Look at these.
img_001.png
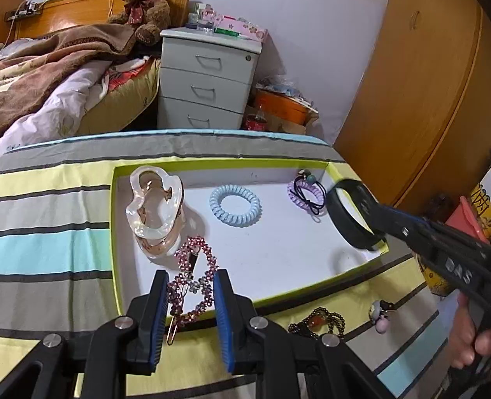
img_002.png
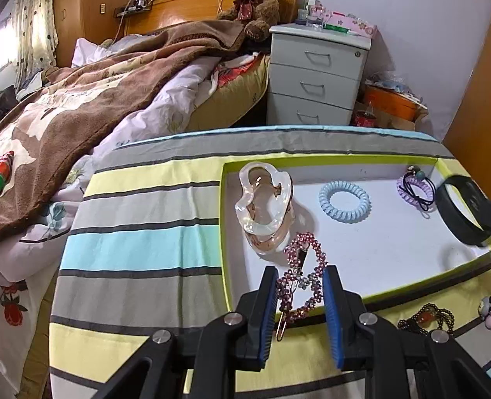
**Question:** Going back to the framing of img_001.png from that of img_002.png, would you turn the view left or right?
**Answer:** right

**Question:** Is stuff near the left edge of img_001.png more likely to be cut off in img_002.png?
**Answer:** no

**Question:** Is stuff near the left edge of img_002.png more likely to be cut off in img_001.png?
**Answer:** yes

